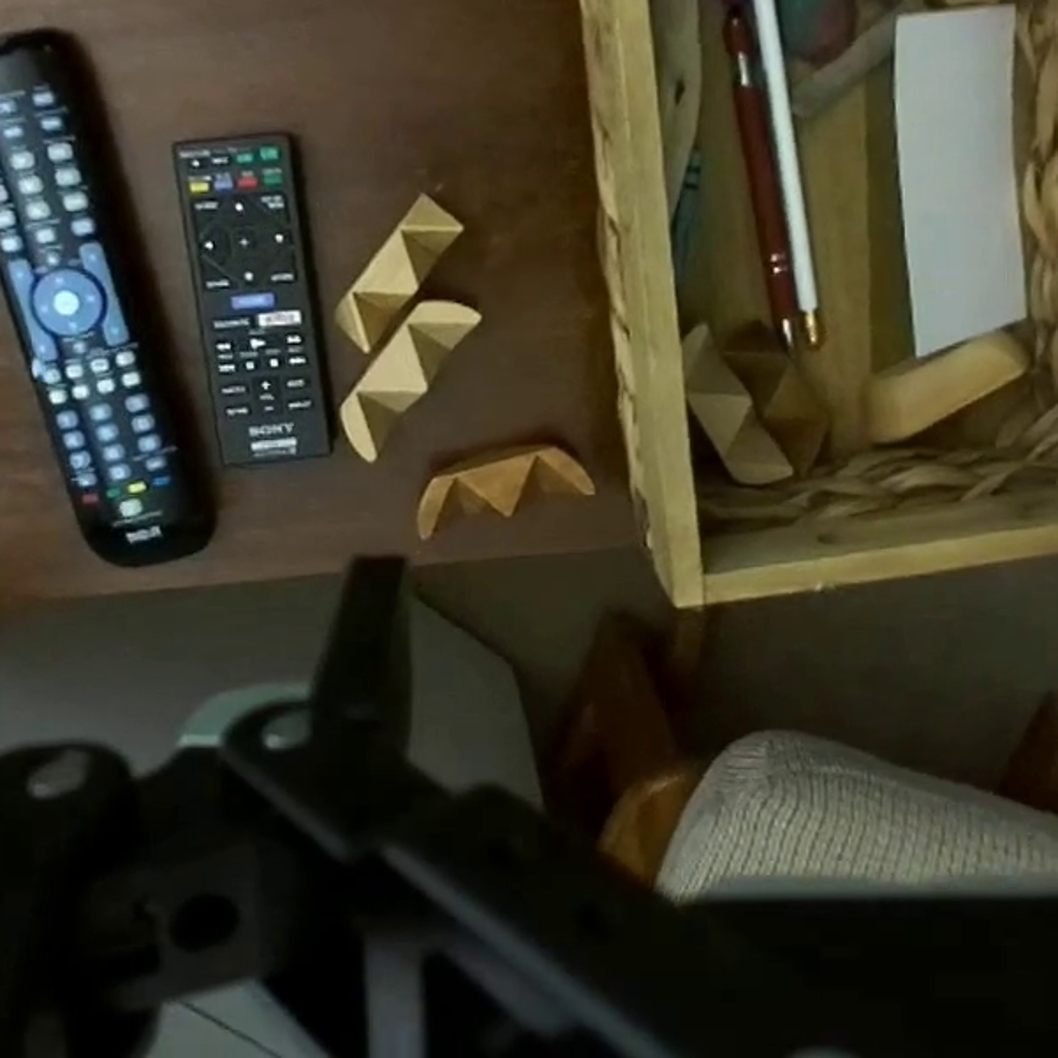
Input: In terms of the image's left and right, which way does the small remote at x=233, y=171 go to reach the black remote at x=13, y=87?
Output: left
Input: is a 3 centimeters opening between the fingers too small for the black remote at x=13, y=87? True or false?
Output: True.
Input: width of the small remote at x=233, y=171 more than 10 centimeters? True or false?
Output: False.
